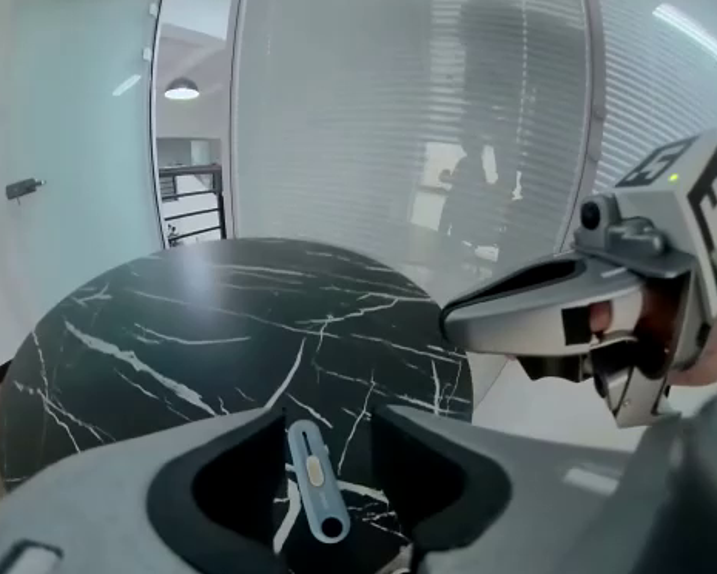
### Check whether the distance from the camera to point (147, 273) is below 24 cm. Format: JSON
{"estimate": false}

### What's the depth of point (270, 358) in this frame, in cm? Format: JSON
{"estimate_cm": 28.2}

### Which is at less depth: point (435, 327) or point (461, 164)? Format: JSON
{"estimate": "point (435, 327)"}

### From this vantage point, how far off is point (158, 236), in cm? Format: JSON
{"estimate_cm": 128.7}

